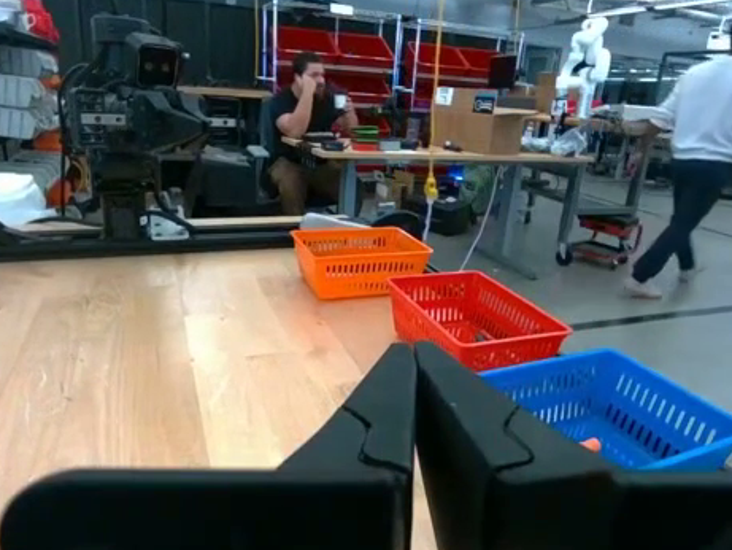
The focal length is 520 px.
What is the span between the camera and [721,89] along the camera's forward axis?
2.524 meters

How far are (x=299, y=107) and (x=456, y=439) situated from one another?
2693 millimetres

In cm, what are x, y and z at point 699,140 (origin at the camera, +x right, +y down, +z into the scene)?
(170.7, -68.7, 263.4)

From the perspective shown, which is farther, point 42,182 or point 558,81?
point 558,81

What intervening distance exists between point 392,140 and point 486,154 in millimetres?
519

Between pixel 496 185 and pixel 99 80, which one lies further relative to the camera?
pixel 496 185

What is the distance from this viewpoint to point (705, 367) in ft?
7.582

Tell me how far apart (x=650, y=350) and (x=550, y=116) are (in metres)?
1.579

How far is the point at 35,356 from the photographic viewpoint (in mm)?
438

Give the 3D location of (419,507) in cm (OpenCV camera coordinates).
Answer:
(3.3, 14.2, 31.3)

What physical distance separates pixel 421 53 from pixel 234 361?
4.823m

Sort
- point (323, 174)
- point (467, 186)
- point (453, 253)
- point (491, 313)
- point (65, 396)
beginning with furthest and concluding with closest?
point (467, 186) → point (453, 253) → point (323, 174) → point (491, 313) → point (65, 396)

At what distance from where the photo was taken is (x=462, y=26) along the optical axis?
4.902 meters

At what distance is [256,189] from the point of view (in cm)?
279.3

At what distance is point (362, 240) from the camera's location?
698 millimetres

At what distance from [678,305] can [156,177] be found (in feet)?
10.276

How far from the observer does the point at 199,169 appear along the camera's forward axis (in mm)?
2658

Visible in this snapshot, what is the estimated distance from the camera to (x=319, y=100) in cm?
262.7

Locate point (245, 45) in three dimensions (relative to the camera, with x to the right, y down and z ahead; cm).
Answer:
(-99.3, -188.3, 419.2)

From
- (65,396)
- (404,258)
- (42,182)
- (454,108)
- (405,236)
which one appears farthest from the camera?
(454,108)

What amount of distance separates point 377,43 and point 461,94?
6.995 feet

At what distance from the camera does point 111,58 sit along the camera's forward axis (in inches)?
21.80

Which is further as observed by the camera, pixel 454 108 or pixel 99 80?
pixel 454 108
